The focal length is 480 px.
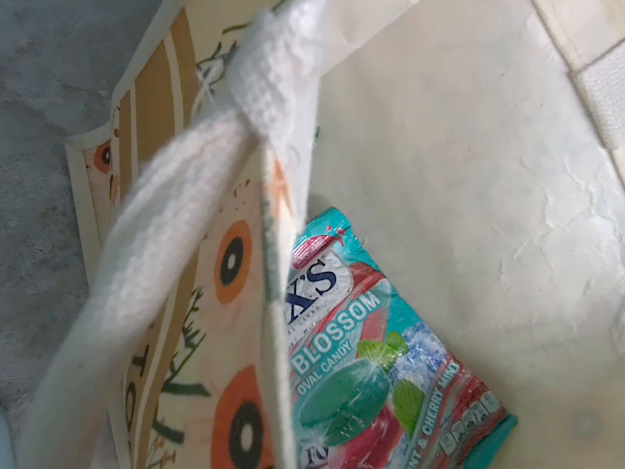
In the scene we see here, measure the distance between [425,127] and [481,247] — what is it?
0.233ft

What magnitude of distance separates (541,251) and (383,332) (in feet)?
0.303

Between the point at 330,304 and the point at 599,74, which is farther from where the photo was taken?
the point at 330,304

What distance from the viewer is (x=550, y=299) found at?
26.2 cm

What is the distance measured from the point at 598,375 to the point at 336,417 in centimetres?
13.8

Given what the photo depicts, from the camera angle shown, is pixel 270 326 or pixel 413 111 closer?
pixel 270 326

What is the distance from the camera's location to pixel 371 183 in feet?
0.993

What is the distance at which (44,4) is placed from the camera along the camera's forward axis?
0.367 m

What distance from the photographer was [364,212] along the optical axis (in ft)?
1.020

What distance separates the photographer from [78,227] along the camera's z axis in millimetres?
327

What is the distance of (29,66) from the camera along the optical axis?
34.5 centimetres

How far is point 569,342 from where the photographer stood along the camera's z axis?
26.4cm

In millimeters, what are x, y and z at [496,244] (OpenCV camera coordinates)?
(100, 5, 268)

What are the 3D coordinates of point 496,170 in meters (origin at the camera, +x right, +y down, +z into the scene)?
(0.094, -0.031, 0.250)

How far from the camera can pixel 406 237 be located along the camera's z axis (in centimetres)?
30.1

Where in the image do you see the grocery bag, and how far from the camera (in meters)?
(463, 148), 0.255 meters

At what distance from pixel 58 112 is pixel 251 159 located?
1.050 ft

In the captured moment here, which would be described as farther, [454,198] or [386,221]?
[386,221]
